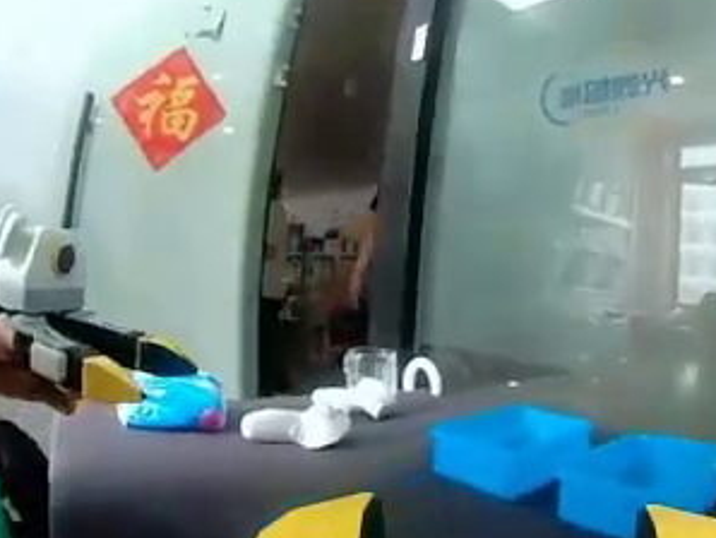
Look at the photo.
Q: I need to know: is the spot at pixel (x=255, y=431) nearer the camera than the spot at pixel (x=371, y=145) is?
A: Yes
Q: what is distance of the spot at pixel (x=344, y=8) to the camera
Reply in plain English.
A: It's about 1.61 m away.
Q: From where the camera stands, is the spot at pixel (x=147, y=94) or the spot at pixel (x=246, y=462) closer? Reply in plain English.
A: The spot at pixel (x=246, y=462) is closest.
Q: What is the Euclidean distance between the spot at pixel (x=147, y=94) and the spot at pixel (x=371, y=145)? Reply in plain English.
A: approx 0.85 m
